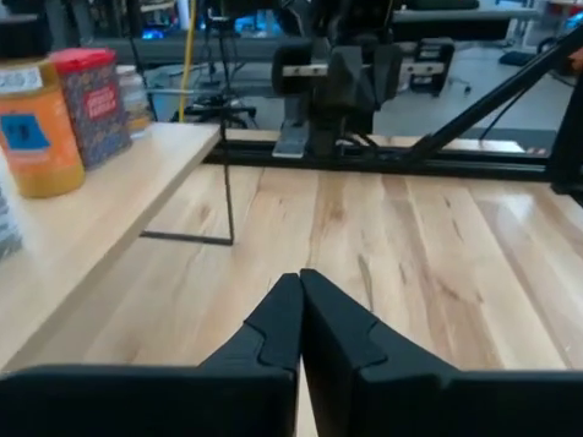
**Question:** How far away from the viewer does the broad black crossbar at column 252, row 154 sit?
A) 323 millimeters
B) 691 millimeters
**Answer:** B) 691 millimeters

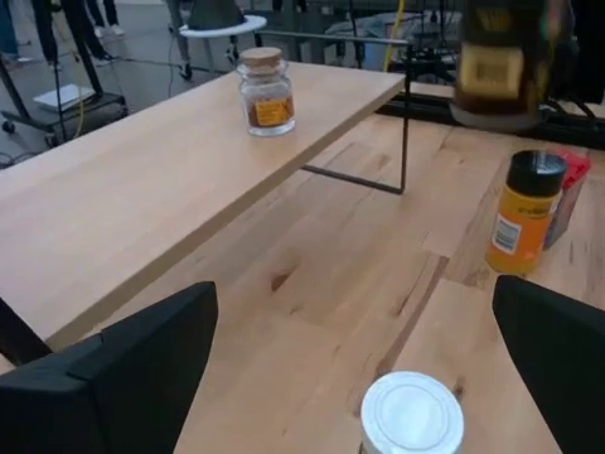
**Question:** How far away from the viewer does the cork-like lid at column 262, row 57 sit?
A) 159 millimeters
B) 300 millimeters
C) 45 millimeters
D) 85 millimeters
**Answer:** B) 300 millimeters

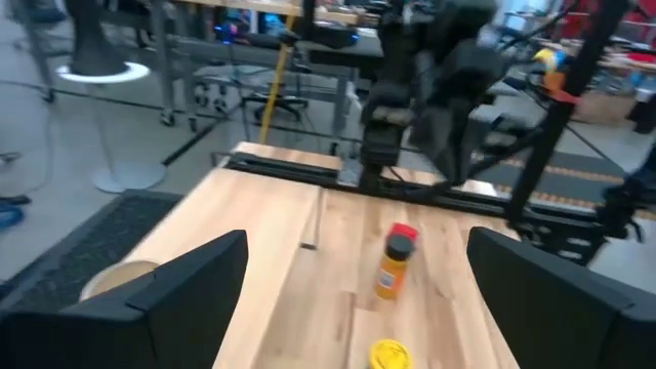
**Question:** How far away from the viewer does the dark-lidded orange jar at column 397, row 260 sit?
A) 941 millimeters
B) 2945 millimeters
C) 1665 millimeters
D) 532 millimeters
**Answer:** D) 532 millimeters

